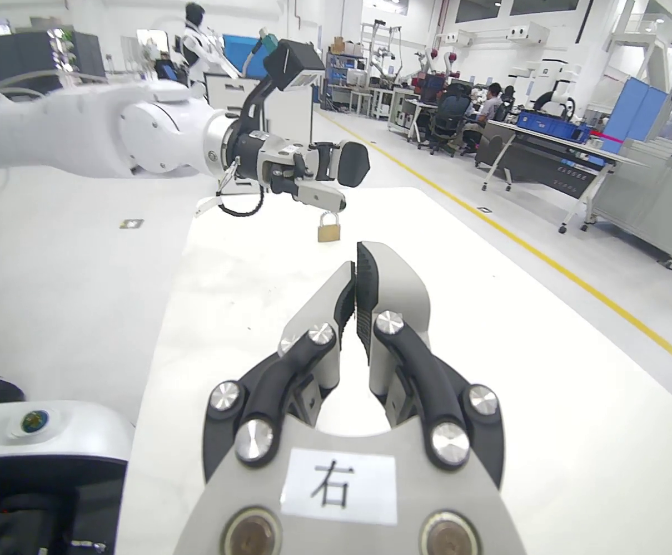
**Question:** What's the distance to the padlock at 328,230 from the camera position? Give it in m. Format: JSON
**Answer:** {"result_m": 0.510}

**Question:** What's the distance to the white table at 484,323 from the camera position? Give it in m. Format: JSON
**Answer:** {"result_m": 0.371}

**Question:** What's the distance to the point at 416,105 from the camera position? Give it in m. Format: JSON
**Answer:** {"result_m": 4.352}

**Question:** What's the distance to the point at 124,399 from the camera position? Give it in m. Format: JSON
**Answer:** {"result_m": 0.961}

